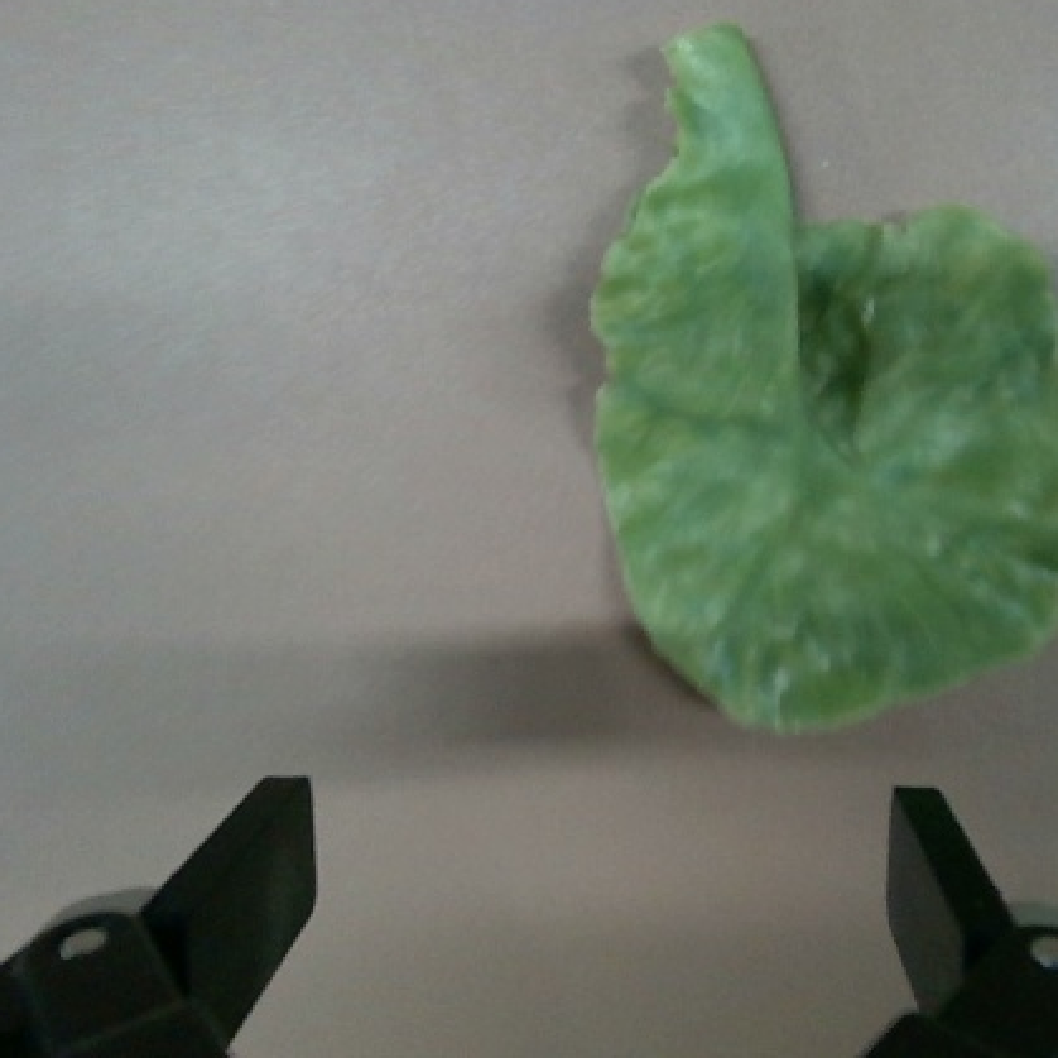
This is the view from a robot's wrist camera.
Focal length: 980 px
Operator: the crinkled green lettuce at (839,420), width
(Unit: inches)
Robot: 4 in
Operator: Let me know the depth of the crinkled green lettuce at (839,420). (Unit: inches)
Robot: 8 in
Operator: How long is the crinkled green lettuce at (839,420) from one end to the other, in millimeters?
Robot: 148 mm
